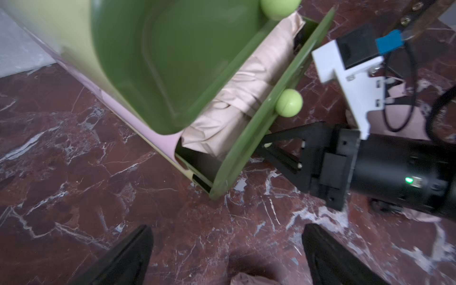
What depth would a depth sensor at the camera report for the folded pink umbrella near column 246, row 91? approx. 129mm
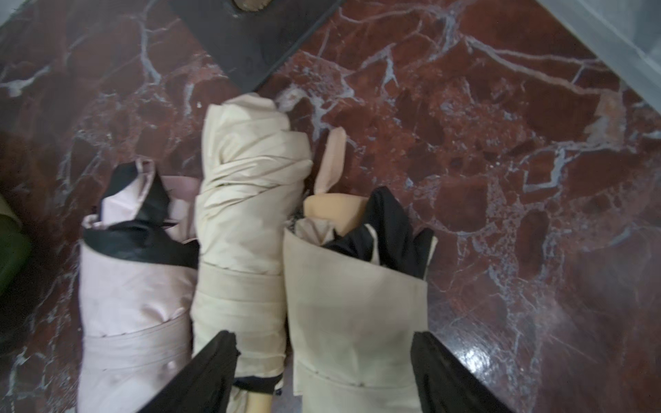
What depth would a depth sensor at the camera report for the pink umbrella near column 132, row 293? approx. 133mm
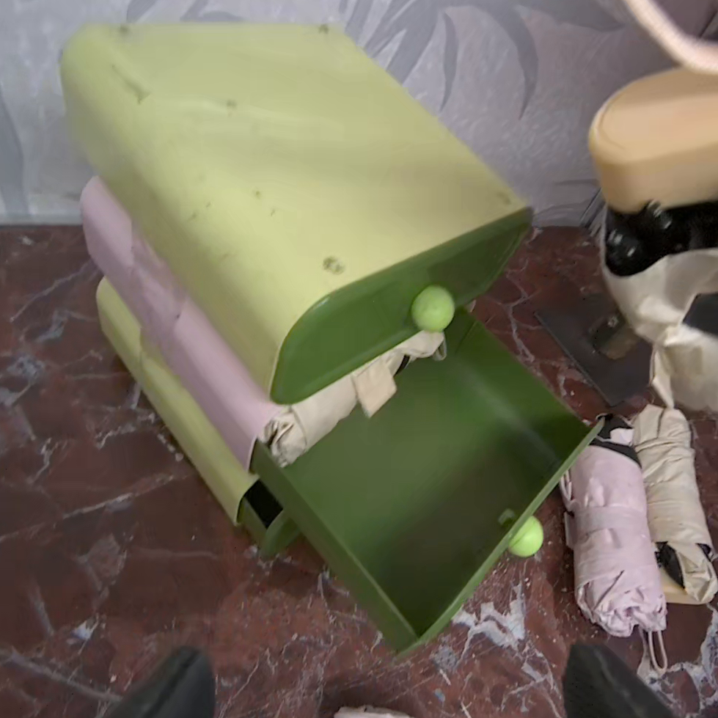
What depth would a depth sensor at the camera report for the beige umbrella near column 701, row 149? approx. 122mm
